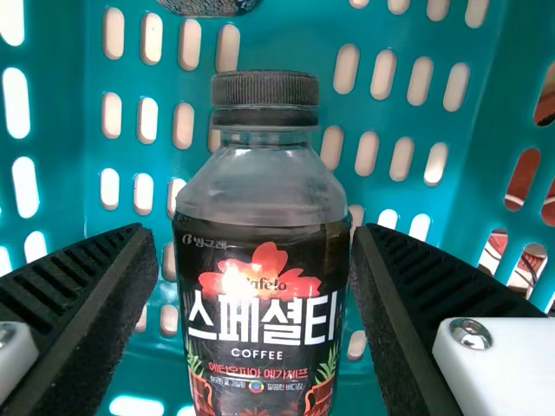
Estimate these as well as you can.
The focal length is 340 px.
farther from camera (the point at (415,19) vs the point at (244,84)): the point at (415,19)
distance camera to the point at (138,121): 16 centimetres
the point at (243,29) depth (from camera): 15 centimetres
